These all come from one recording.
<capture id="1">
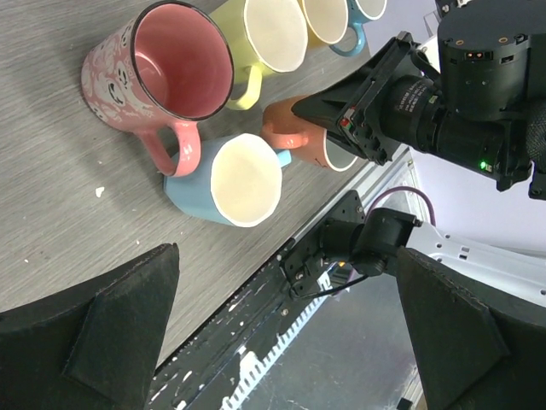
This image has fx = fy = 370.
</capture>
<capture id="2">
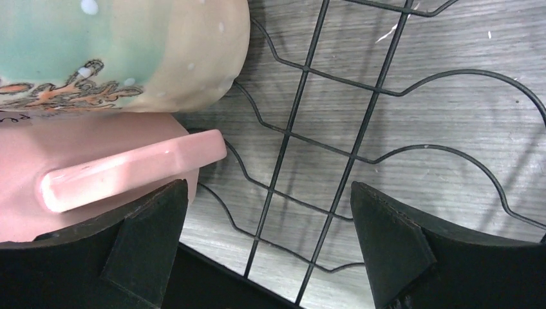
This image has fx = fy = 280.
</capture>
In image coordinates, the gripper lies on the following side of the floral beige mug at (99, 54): right.
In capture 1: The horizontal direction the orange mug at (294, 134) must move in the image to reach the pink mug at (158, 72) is left.
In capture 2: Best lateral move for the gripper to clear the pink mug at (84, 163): right.
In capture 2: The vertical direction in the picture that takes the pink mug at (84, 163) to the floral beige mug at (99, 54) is up.
